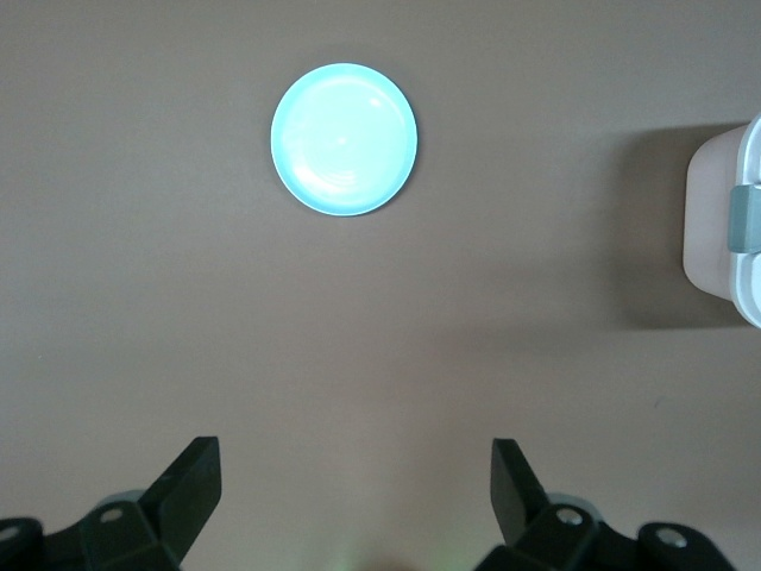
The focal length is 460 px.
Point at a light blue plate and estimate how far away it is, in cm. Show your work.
Pixel: (345, 131)
Edges: (344, 63), (344, 215)
Span in pixels = 215 − 63 = 152 px
Real span ≈ 18.7 cm
Depth = focal length × real span ÷ span in pixels = 460 × 18.7 ÷ 152 = 56.6 cm
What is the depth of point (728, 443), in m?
0.63
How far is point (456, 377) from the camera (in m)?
0.64
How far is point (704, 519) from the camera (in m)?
0.65
